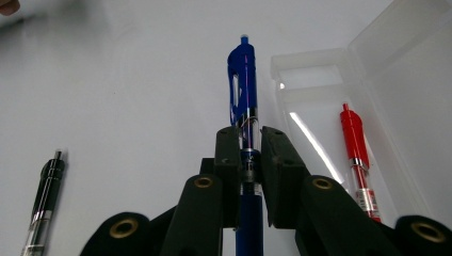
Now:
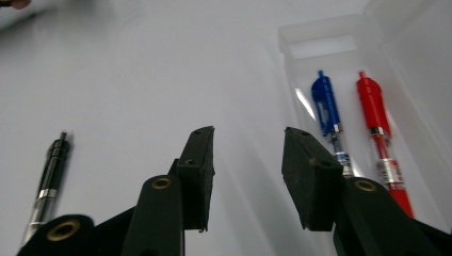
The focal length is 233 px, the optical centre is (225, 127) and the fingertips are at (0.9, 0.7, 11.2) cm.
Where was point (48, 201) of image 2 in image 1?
[43, 222]
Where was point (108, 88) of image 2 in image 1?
[102, 104]
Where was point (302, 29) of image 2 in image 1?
[293, 59]
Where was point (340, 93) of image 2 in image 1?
[326, 123]
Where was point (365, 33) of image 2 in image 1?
[349, 68]
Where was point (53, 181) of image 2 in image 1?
[48, 202]
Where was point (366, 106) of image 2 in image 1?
[348, 137]
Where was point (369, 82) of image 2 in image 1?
[351, 114]
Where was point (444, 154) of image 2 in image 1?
[412, 185]
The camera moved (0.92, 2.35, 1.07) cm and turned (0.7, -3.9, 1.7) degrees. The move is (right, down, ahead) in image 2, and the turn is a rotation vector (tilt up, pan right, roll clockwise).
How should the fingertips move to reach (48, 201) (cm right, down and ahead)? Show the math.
Same point in image 1: (43, 222)
Lens distortion: small
Without the rotation = (43, 222) rotated by (-0.7, 3.9, -1.7) degrees = (69, 226)
Disparity in y = 226 − 201 = 25 px
Pixels from centre = 226 − 127 = 99 px
Depth = (focal length × move down − pixels from centre × move ahead) / disparity = (233 × 2.35 − 99 × 1.07) / 25 = (547.55 − 105.93) / 25 = 441.62 / 25 = 17.7 cm
Right of the camera ≈ -13.7 cm
Down from the camera ≈ 5.6 cm
Offset = (right, down, depth) − fingertips = (-13.7, 5.6, 17.7) − (0.9, 0.7, 11.2) = (-14.6, 4.9, 6.5) cm
Between the fingers? no
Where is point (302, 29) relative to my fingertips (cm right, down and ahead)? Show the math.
Same point in image 1: (293, 59)
Lens distortion: small
Without the rotation = (293, 59) rotated by (-0.7, 3.9, -1.7) degrees = (308, 58)
Disparity in y = 58 − 29 = 29 px
Pixels from centre = 58 − 127 = -69 px
Depth = (focal length × move down − pixels from centre × move ahead) / disparity = (233 × 2.35 − (-69) × 1.07) / 29 = (547.55 − (-73.83)) / 29 = 621.38 / 29 = 21.4 cm
Right of the camera = (x − centre x) × depth / focal length = (302 − 225) × 21.4 / 233 = 7.1 cm
Down from the camera = (y − centre y) × depth / focal length = (29 − 127) × 21.4 / 233 = -9.0 cm
Offset = (right, down, depth) − fingertips = (7.1, -9.0, 21.4) − (0.9, 0.7, 11.2) = (6.2, -9.7, 10.2) cm
Between the fingers? no
